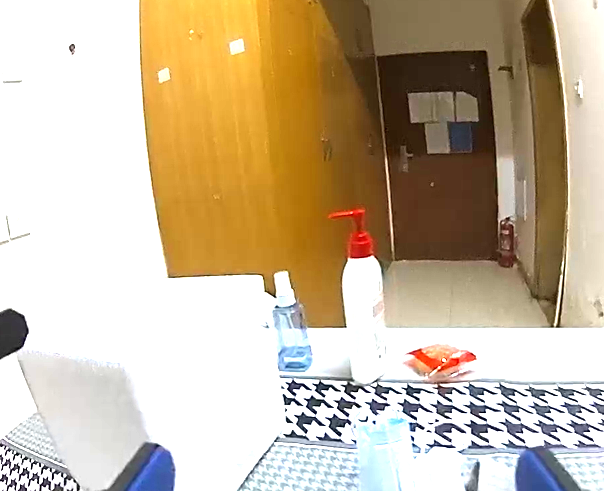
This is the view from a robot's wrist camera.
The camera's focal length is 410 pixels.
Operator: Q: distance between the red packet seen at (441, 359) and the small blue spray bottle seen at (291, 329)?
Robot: 0.19 metres
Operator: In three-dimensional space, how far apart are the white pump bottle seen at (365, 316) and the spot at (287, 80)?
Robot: 1.51 metres
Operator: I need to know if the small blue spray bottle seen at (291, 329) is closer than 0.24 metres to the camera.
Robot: Nope
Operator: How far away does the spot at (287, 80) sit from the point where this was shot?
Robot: 1.71 metres
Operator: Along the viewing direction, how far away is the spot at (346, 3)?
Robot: 2.74 metres
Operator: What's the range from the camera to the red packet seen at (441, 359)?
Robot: 0.45 metres
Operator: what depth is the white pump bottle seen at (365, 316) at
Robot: 0.44 metres
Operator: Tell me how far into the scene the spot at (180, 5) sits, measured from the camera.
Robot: 1.53 metres
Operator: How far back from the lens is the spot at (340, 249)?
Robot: 2.37 metres
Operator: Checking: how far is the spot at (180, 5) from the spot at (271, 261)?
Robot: 1.23 metres
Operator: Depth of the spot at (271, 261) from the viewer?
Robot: 1.65 metres
